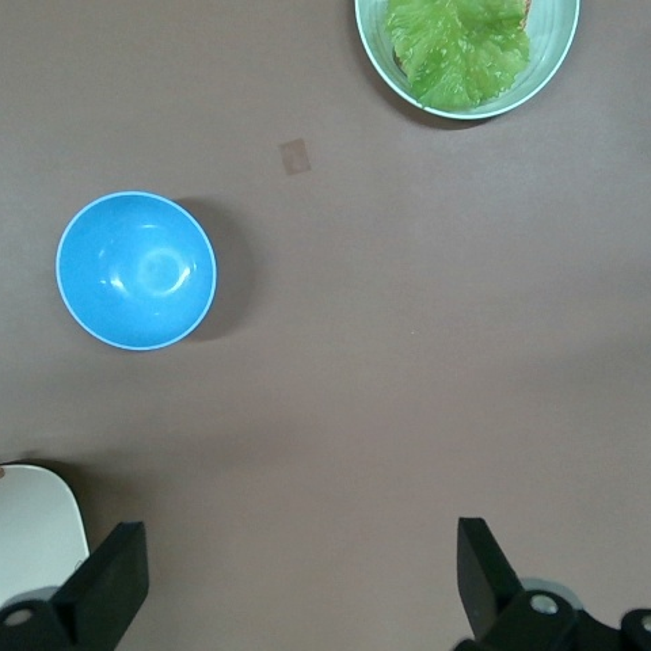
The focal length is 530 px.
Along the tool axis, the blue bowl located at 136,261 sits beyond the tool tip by 331 millimeters.
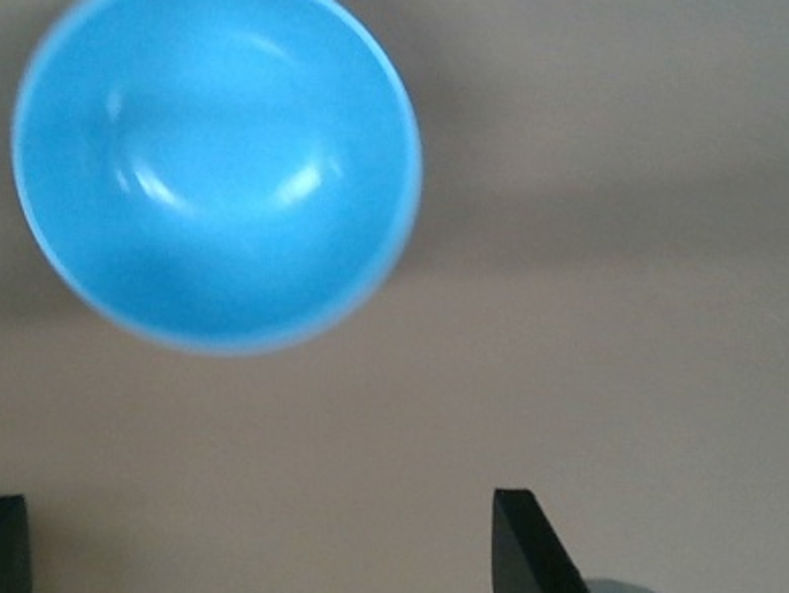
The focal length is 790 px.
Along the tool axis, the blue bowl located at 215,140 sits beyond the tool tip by 145 millimeters.
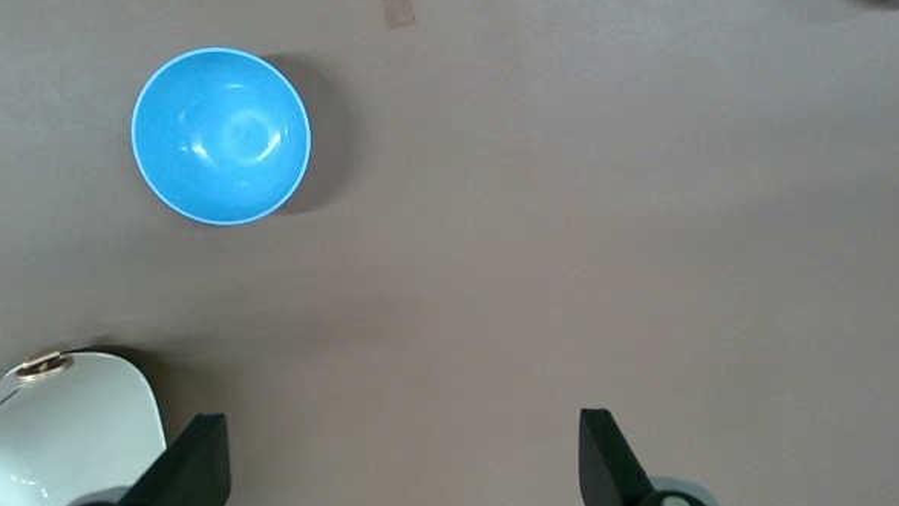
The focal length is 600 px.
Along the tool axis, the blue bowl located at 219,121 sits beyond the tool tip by 335 millimeters.
